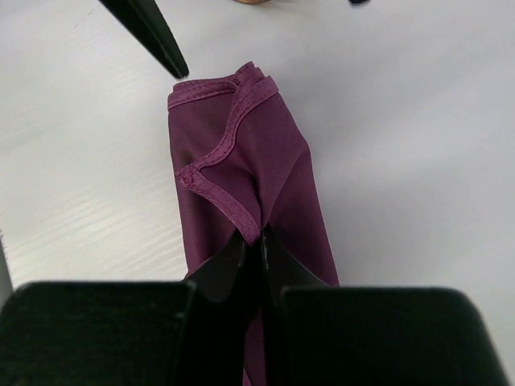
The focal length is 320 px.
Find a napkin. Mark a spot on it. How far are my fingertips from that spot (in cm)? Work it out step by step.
Where the fingertips would meet: pixel (252, 230), depth ≈ 14.9 cm
Napkin: pixel (241, 169), depth ≈ 13.8 cm
Ahead = object depth − fingertip depth = 13.8 − 14.9 = -1.1 cm
Right of the fingertips ≈ -0.5 cm
Down from the fingertips ≈ -2.8 cm
Distance = √(ahead² + right² + down²) = √((-1.1)² + (-0.5)² + (-2.8)²) = 3.0 cm
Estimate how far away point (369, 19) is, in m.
0.206
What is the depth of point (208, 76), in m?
0.203
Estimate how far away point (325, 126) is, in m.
0.190
